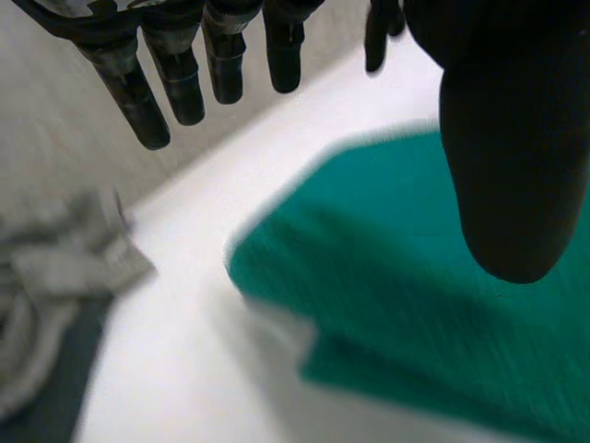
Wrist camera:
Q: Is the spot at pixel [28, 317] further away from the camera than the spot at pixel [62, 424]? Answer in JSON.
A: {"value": true}
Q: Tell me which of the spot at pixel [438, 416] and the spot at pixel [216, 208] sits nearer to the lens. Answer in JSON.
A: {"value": "spot at pixel [438, 416]"}
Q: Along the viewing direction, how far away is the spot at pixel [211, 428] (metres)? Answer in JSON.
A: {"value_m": 0.202}
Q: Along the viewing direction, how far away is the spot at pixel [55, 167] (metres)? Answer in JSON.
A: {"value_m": 0.566}
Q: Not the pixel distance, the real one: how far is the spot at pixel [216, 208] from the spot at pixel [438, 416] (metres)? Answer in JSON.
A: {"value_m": 0.339}
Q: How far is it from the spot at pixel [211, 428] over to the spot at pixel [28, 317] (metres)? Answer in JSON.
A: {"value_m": 0.270}
